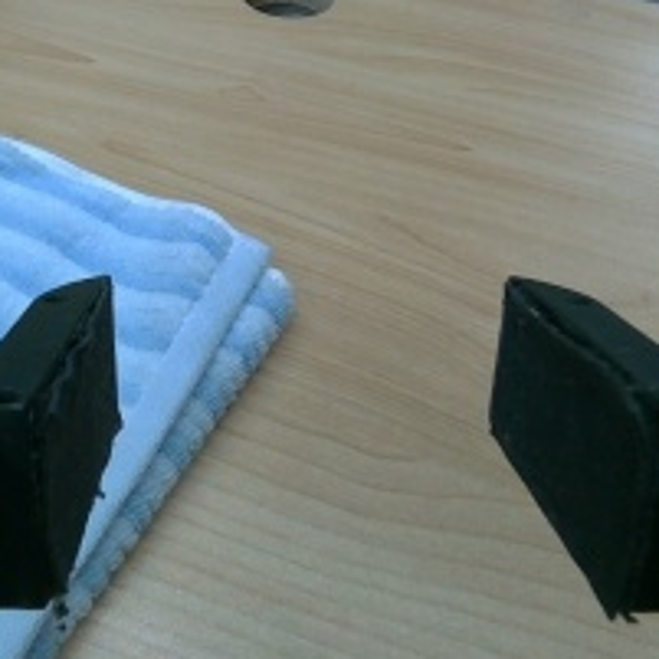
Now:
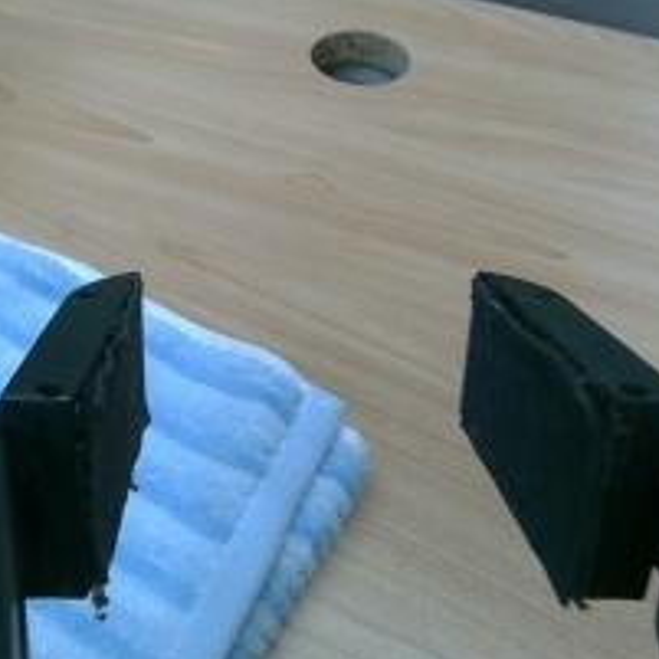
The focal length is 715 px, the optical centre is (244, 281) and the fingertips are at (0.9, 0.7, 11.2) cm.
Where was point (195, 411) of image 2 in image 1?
[136, 259]
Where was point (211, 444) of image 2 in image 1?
[151, 282]
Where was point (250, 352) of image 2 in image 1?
[185, 207]
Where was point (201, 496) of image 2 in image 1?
[143, 321]
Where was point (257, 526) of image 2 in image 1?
[192, 337]
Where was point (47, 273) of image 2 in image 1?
[1, 153]
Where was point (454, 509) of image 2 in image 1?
[370, 340]
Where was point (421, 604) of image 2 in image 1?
[338, 410]
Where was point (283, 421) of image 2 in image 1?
[215, 258]
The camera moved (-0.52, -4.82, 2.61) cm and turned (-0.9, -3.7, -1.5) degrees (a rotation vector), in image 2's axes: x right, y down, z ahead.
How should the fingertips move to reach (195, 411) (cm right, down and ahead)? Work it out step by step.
In image 1: (136, 259)
Lens distortion: small
Corrected for the turn = (136, 259) rotated by (0.9, 3.7, 1.5) degrees = (184, 246)
Shift in y = 246 - 411 = -165 px
Pixels from centre = 246 - 281 = -35 px
Depth = (focal length · move down - pixels from centre · move ahead) / shift = (715 · (-4.82) - (-35) · 2.61) / (-165) = (-3446.3 - (-91.35)) / (-165) = -3354.95 / (-165) = 20.3 cm
Right of the camera = (x - centre x) · depth / focal length = (195 - 244) · 20.3 / 715 = -1.4 cm
Down from the camera = (y - centre y) · depth / focal length = (411 - 281) · 20.3 / 715 = 3.7 cm
Offset = (right, down, depth) - fingertips = (-1.4, 3.7, 20.3) - (0.9, 0.7, 11.2) = (-2.3, 3.0, 9.1) cm
Between the fingers? no
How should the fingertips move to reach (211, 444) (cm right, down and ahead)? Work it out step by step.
In image 1: (151, 282)
Lens distortion: small
Corrected for the turn = (151, 282) rotated by (0.9, 3.7, 1.5) degrees = (198, 269)
Shift in y = 269 - 444 = -175 px
Pixels from centre = 269 - 281 = -12 px
Depth = (focal length · move down - pixels from centre · move ahead) / shift = (715 · (-4.82) - (-12) · 2.61) / (-175) = (-3446.3 - (-31.32)) / (-175) = -3414.98 / (-175) = 19.5 cm
Right of the camera = (x - centre x) · depth / focal length = (211 - 244) · 19.5 / 715 = -0.9 cm
Down from the camera = (y - centre y) · depth / focal length = (444 - 281) · 19.5 / 715 = 4.4 cm
Offset = (right, down, depth) - fingertips = (-0.9, 4.4, 19.5) - (0.9, 0.7, 11.2) = (-1.8, 3.7, 8.3) cm
Between the fingers? no
